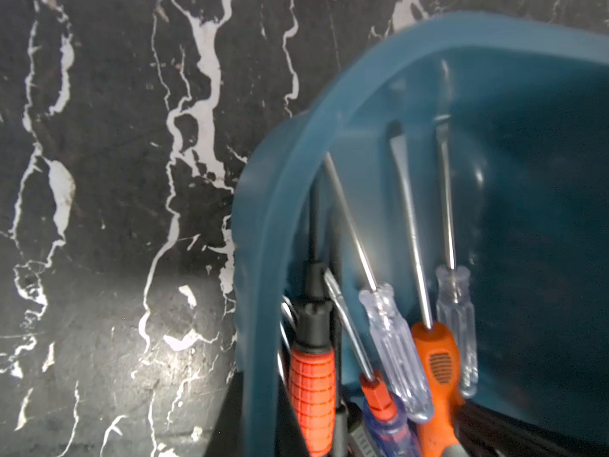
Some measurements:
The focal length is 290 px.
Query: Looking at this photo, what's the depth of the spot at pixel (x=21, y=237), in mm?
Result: 96 mm from the camera.
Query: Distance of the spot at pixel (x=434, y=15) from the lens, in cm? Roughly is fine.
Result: Roughly 15 cm from the viewpoint.
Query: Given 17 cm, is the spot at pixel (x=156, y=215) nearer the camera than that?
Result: yes
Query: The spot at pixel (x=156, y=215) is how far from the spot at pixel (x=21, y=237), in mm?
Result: The distance is about 50 mm.
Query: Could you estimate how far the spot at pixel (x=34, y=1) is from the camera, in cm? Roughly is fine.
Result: The depth is 9 cm.
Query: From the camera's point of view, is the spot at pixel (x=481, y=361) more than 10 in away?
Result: no
